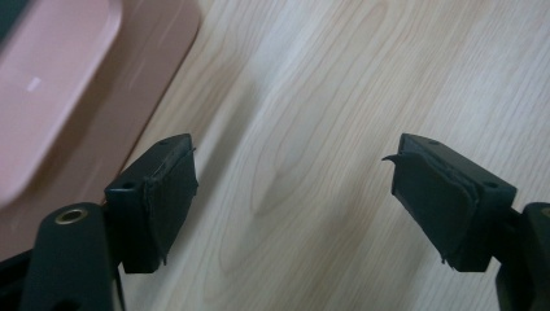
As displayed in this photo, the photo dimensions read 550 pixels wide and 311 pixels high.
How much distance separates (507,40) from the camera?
0.427 feet

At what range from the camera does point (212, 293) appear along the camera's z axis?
0.425ft

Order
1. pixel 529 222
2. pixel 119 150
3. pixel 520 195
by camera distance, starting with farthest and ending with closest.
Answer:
pixel 119 150 > pixel 520 195 > pixel 529 222

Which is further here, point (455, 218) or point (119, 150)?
point (119, 150)

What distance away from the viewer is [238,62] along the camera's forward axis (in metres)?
0.151

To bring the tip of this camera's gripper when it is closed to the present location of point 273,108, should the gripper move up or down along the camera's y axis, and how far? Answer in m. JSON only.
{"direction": "up", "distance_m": 0.026}

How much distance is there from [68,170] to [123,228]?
0.229ft

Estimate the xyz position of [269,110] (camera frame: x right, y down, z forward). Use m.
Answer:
(-0.003, -0.023, 0.143)

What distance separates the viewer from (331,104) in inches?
5.43

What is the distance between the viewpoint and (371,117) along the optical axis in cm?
13.4

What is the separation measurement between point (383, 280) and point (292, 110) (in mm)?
87

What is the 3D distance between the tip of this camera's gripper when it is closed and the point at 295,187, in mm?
25

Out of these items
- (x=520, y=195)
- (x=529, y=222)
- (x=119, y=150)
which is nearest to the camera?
(x=529, y=222)

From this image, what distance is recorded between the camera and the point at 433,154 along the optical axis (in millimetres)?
84

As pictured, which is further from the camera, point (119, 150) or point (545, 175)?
point (119, 150)

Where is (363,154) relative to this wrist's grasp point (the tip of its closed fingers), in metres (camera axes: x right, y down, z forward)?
(0.031, -0.002, 0.019)

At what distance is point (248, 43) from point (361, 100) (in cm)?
6.8

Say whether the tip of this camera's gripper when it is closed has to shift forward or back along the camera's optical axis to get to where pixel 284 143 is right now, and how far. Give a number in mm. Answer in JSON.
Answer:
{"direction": "forward", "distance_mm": 26}

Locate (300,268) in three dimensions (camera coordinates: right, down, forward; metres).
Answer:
(0.011, 0.051, 0.125)

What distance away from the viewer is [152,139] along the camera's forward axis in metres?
0.150

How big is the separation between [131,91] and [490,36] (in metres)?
0.172

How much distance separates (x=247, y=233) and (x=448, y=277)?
87 mm

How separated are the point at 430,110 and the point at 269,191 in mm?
84

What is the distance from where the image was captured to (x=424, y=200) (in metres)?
0.087

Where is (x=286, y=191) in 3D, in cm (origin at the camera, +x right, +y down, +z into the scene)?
(0.5, 1.7, 13.3)

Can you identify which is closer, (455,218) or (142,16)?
(455,218)

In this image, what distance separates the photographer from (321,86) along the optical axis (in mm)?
141
